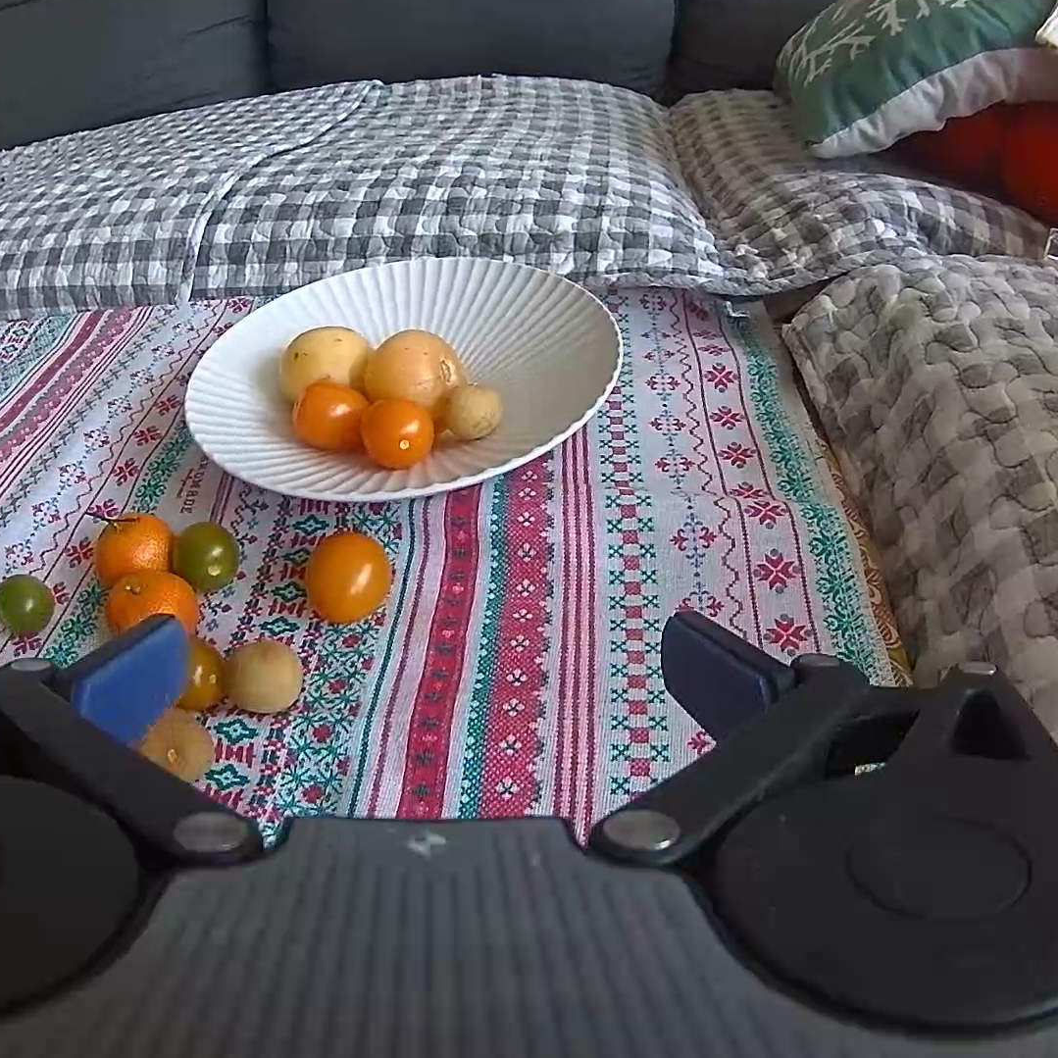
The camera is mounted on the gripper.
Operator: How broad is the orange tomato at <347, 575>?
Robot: I'd say 1.3 in.
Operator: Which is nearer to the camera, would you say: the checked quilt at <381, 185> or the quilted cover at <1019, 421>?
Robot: The quilted cover is closer.
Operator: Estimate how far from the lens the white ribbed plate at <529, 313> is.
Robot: 15.3 in, roughly.
